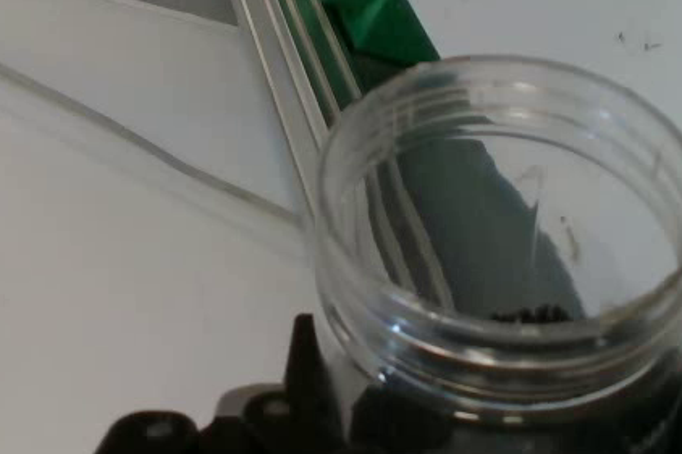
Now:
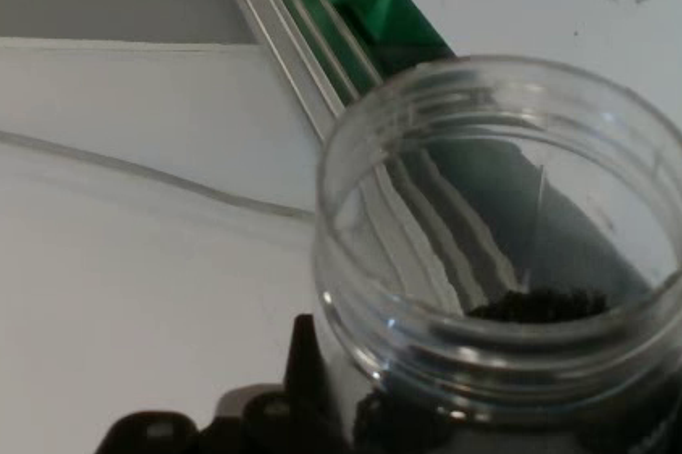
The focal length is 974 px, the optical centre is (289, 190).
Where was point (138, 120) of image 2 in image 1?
[105, 72]
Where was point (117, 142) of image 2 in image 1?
[80, 90]
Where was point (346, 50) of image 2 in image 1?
[327, 49]
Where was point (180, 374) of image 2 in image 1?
[103, 331]
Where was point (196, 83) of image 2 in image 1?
[170, 49]
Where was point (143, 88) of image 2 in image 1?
[115, 42]
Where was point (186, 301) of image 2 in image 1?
[122, 261]
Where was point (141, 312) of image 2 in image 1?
[75, 262]
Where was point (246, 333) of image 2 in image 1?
[177, 305]
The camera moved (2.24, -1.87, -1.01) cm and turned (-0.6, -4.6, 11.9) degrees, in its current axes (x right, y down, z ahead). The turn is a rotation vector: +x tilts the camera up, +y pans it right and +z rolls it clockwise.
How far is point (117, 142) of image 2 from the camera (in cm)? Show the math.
Match in image 1: (80, 90)
Lens distortion: small
Corrected for the turn = (80, 90) rotated by (0.6, 4.6, -11.9) degrees = (143, 118)
Disparity in x = 143 - 117 = 26 px
Pixels from centre = 143 - 289 = -146 px
Depth = (focal length * move right - pixels from centre * move ahead) / disparity = (974 * 2.24 - (-146) * (-1.01)) / 26 = (2181.76 - 147.46) / 26 = 2034.3 / 26 = 78.2 cm
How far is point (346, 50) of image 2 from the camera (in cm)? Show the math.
Match in image 1: (327, 49)
Lens distortion: small
Corrected for the turn = (327, 49) rotated by (0.6, 4.6, -11.9) degrees = (374, 25)
Disparity in x = 374 - 346 = 28 px
Pixels from centre = 374 - 289 = 85 px
Depth = (focal length * move right - pixels from centre * move ahead) / disparity = (974 * 2.24 - 85 * (-1.01)) / 28 = (2181.76 - (-85.85)) / 28 = 2267.61 / 28 = 81.0 cm
